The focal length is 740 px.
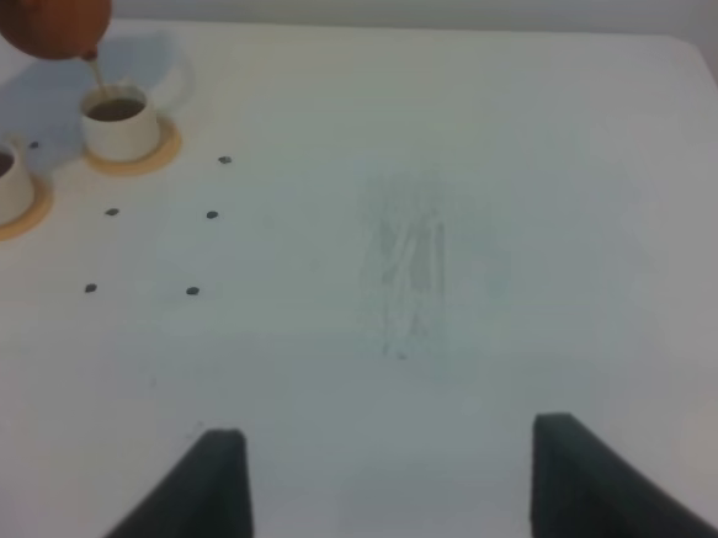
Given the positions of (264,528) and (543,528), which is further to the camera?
(264,528)

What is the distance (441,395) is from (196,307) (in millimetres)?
160

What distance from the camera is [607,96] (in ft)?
2.001

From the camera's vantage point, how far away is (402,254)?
1.606 feet

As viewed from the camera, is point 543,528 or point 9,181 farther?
point 9,181

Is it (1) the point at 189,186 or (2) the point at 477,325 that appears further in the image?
(1) the point at 189,186

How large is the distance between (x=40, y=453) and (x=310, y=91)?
14.11 inches

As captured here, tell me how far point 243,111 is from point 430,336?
0.880 ft

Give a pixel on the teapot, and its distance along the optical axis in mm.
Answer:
[47, 9], 438 mm

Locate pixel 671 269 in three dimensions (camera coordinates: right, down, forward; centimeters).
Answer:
(19.9, 0.0, 47.9)

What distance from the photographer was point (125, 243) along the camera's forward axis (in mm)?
498

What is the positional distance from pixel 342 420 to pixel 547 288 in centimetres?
15.9

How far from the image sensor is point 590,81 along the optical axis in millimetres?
625

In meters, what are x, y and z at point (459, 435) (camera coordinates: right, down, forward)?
(0.054, 0.089, 0.397)

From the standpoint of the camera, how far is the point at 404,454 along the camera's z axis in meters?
0.389

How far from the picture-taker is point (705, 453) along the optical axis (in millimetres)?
391

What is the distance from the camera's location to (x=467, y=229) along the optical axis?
1.656ft

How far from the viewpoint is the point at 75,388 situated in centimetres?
41.8
